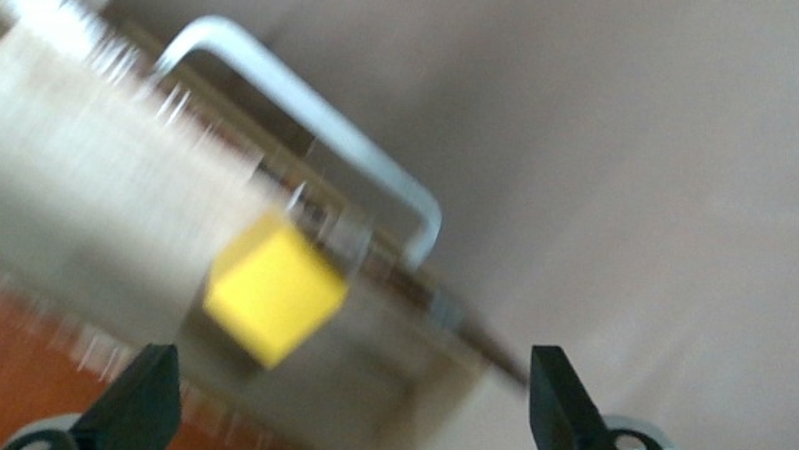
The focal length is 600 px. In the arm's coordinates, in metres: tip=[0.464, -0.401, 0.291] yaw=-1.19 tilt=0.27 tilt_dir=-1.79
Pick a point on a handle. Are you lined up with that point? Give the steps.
Handle: pixel (218, 36)
Going straight down, the gripper lands at: (313, 220)
Offset right in the image: about -0.037 m
Offset up in the image: about 0.084 m
Image right, in the arm's axes = (cos(yaw), sin(yaw)) = (cos(-1.19), sin(-1.19)) = (0.372, -0.928)
Image up, in the arm's axes = (-sin(yaw), cos(yaw)) = (0.928, 0.372)
Move = offset right * image right + offset up * image up = -0.037 * (0.372, -0.928) + 0.084 * (0.928, 0.372) = (0.064, 0.066) m
Target = tip + move = (0.464, -0.401) + (0.064, 0.066) = (0.528, -0.335) m
Length of the move = sqrt(0.064^2 + 0.066^2) = 0.092 m
Lined up (within 0.02 m)? 0.092 >= 0.02, so no
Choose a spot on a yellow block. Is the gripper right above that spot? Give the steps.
Yellow block: pixel (272, 289)
Going straight down, the gripper lands at: (313, 220)
Offset right in the image: about -0.022 m
Offset up in the image: about -0.038 m
Image right, in the arm's axes = (cos(yaw), sin(yaw)) = (cos(-1.19), sin(-1.19)) = (0.372, -0.928)
Image up, in the arm's axes = (-sin(yaw), cos(yaw)) = (0.928, 0.372)
Move = offset right * image right + offset up * image up = -0.022 * (0.372, -0.928) + (-0.038) * (0.928, 0.372) = (-0.043, 0.006) m
Target = tip + move = (0.464, -0.401) + (-0.043, 0.006) = (0.421, -0.395) m
Length of the move = sqrt((-0.043)^2 + 0.006^2) = 0.043 m
Lined up (within 0.02 m)? 0.043 >= 0.02, so no
